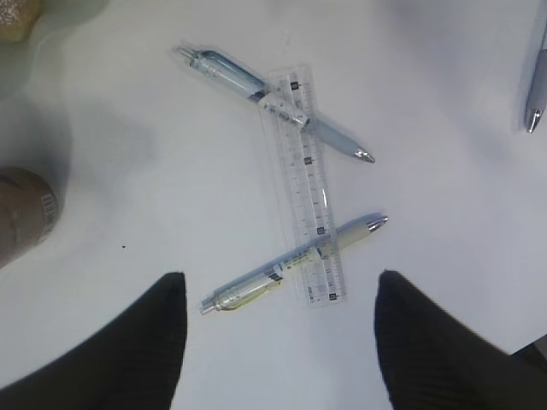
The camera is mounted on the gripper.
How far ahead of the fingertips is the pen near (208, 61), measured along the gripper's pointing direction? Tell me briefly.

The pen near (208, 61): 18.1cm.

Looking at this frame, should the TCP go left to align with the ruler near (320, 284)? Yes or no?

no

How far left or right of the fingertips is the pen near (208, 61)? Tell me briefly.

Approximately 4.6cm to the left.

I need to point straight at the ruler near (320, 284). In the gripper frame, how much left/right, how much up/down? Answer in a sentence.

You'd move 3.0cm to the right and 10.0cm down.

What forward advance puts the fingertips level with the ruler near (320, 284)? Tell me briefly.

Approximately 16.0cm.

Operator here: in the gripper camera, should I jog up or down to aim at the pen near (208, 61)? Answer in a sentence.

Camera frame says up.

